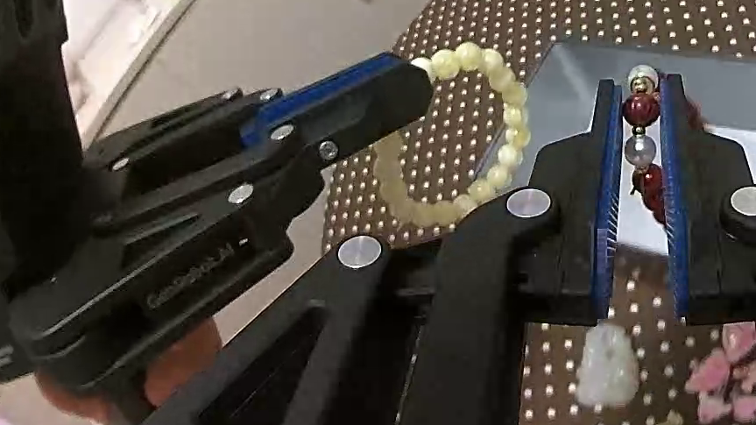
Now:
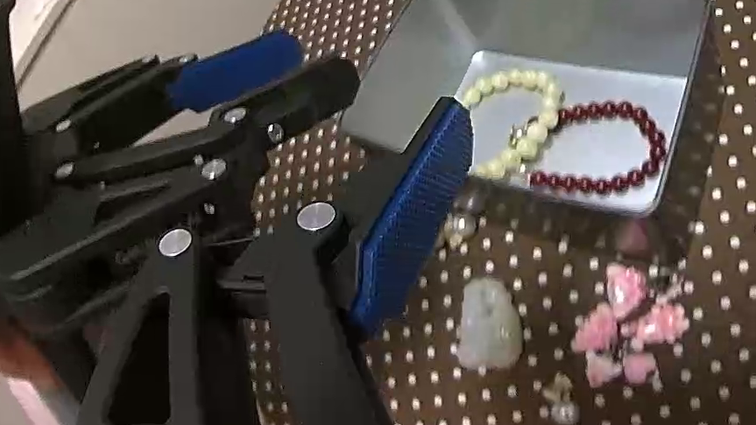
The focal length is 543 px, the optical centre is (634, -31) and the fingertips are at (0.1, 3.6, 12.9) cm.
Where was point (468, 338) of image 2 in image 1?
[587, 378]
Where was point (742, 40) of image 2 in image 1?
out of view
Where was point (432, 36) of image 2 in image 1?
[559, 94]
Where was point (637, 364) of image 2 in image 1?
[745, 404]
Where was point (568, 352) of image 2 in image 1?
[682, 392]
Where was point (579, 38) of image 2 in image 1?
[702, 100]
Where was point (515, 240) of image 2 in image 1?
[636, 289]
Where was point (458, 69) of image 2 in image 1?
[582, 119]
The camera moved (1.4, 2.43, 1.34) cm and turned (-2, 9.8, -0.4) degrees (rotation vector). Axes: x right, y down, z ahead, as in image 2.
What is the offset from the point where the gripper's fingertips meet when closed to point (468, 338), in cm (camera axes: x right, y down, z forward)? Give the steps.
In image 1: (587, 378)
Lens distortion: too large to triangulate
Depth ≈ 18.3 cm
Right of the camera ≈ -7.0 cm
Down from the camera ≈ 15.6 cm
Offset = (right, down, depth) − fingertips = (-7.0, 15.6, 18.3) − (0.1, 3.6, 12.9) = (-7.1, 12.0, 5.4) cm
If I closed now, would that point be between the fingertips? no
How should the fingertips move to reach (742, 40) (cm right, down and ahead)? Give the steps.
In image 1: out of view, so can't triangulate
Depth ≈ 27.7 cm
Right of the camera = (x − centre x) × depth / focal length = (742 − 634) × 27.7 / 543 = 5.5 cm
Down from the camera = (y − centre y) × depth / focal length = (40 − (-31)) × 27.7 / 543 = 3.6 cm
Offset = (right, down, depth) − fingertips = (5.5, 3.6, 27.7) − (0.1, 3.6, 12.9) = (5.4, 0.0, 14.8) cm
If I closed now, would that point be between the fingertips? no
